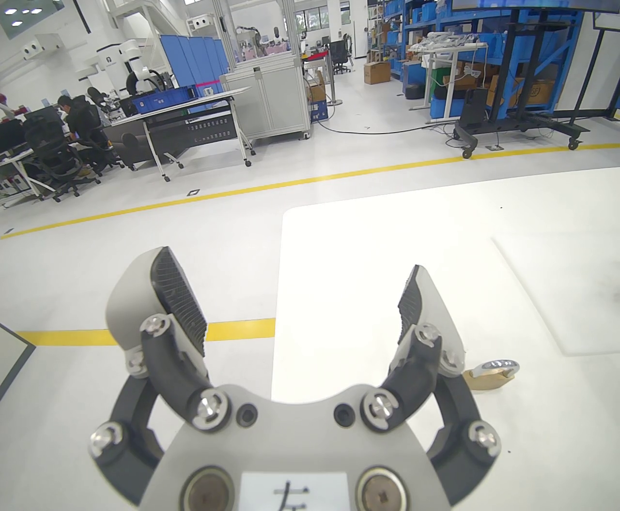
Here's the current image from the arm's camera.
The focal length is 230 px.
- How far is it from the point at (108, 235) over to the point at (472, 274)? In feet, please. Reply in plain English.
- Straight line: 8.7 ft.
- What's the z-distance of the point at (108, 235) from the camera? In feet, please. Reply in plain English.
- I'd estimate 6.7 ft.
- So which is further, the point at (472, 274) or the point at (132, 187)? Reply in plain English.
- The point at (132, 187) is further away.
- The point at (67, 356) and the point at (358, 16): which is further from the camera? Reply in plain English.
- The point at (358, 16) is farther.
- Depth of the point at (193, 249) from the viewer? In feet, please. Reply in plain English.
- The point at (193, 249) sits about 5.4 ft away.
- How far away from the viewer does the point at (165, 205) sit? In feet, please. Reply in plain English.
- 7.3 ft or so.
